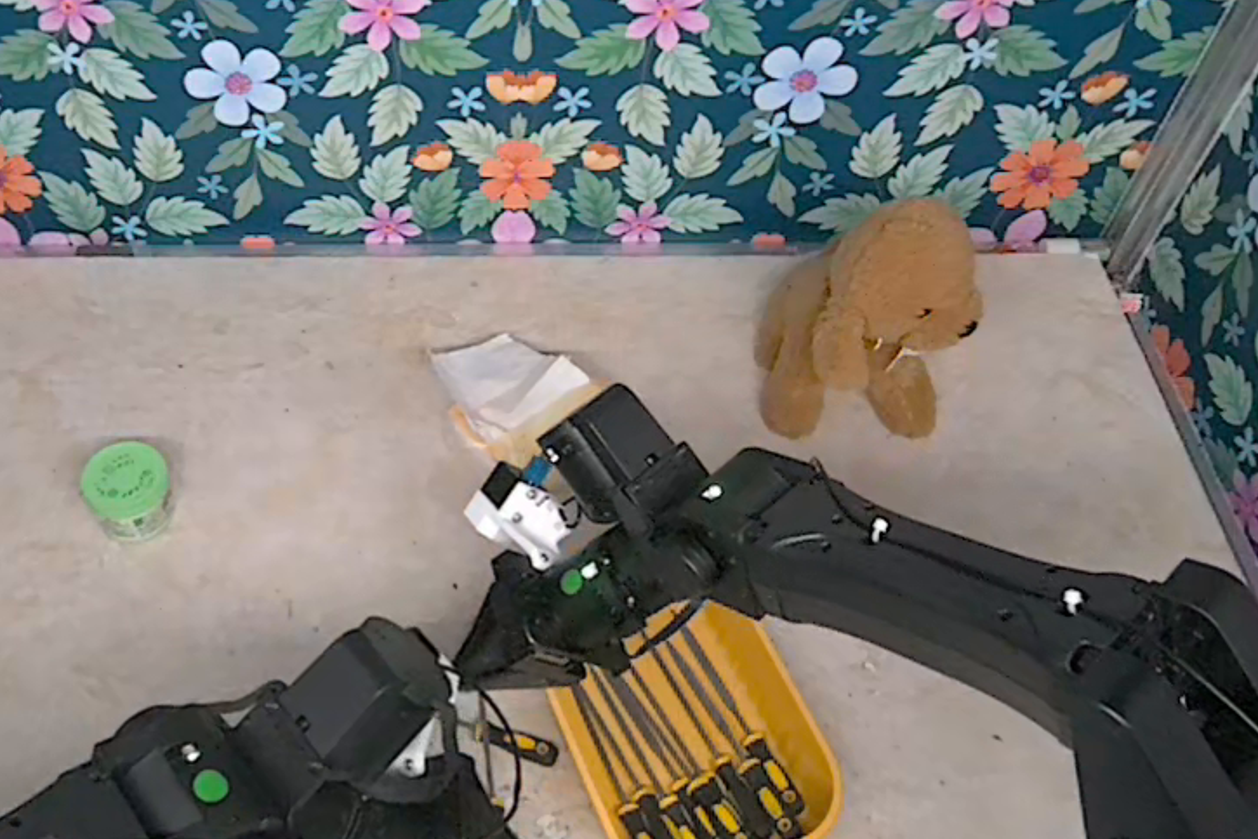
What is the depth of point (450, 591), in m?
1.001
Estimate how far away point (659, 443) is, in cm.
72.1
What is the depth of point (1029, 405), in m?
1.111
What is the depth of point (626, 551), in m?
0.740
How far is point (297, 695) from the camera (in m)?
0.602
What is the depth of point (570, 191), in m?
1.214
